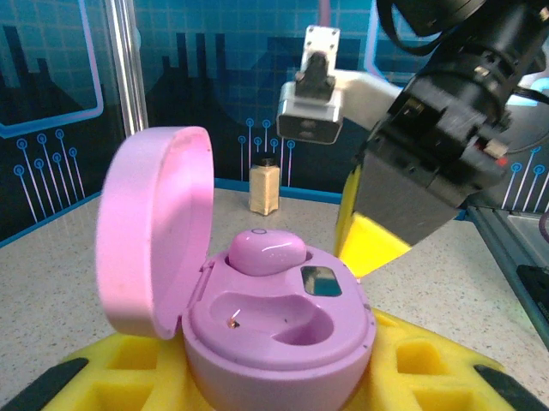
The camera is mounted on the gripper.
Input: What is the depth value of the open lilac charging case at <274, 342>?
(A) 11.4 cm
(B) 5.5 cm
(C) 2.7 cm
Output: B
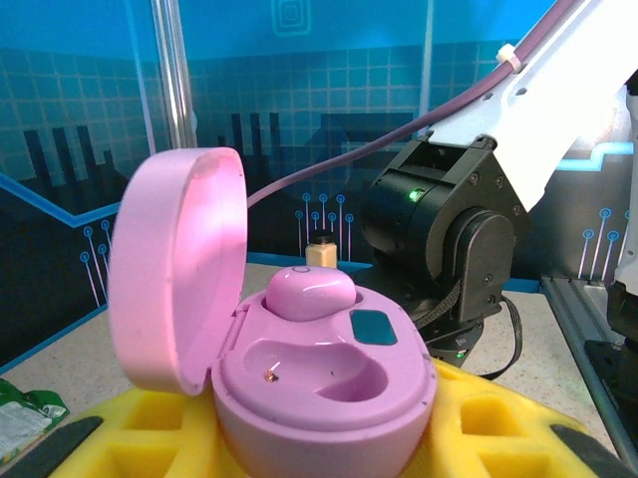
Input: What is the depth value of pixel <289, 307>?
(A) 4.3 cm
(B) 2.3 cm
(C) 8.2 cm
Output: C
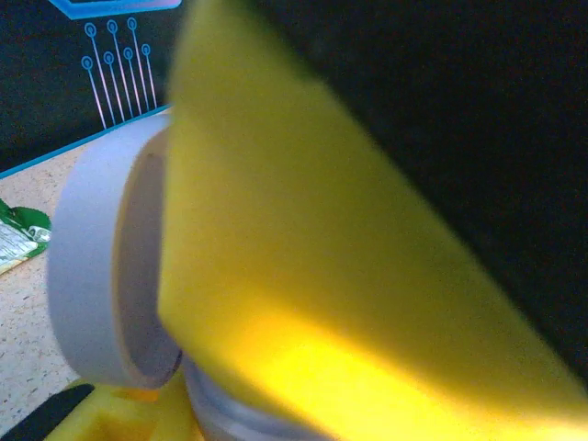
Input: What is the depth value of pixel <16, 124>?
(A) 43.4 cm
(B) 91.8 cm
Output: A
